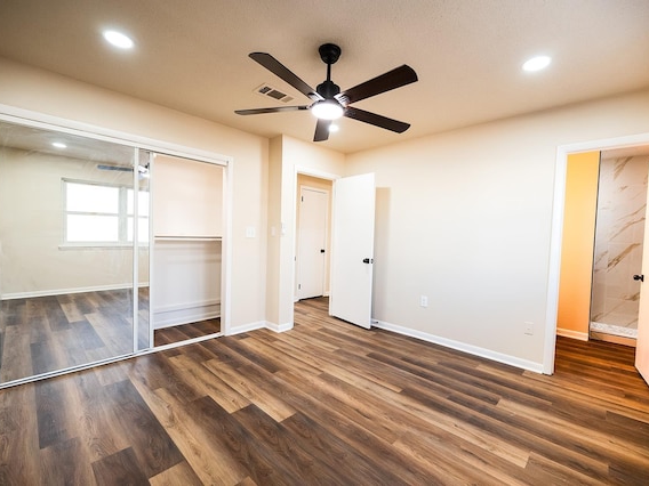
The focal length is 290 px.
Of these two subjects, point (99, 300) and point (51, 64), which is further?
point (99, 300)

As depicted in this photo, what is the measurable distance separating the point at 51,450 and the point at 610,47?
4.23 metres

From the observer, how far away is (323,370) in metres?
2.80

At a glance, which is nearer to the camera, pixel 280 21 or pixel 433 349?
pixel 280 21

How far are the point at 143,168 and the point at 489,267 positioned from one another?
12.5ft

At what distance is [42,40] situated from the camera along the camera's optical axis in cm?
206

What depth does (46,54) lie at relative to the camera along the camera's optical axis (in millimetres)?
2221

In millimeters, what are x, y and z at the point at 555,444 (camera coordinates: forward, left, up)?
(1830, -1488, -1294)

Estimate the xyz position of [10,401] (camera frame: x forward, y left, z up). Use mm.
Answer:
(2224, 2310, -1168)

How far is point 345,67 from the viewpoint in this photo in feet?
7.22

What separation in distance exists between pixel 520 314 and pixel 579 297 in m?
1.74

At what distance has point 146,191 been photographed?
3.08m

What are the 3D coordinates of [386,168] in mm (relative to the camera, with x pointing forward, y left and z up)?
(4089, -886, 1056)

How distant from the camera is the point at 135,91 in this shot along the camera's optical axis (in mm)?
2777

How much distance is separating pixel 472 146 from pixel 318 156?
202cm

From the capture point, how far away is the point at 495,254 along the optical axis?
310 cm

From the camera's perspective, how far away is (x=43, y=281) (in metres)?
2.61

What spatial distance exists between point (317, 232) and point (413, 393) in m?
3.88

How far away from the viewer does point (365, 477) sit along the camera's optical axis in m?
1.58

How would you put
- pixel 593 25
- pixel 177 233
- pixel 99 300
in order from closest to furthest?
pixel 593 25
pixel 99 300
pixel 177 233

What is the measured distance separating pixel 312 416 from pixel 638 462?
199 cm

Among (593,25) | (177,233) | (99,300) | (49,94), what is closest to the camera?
(593,25)
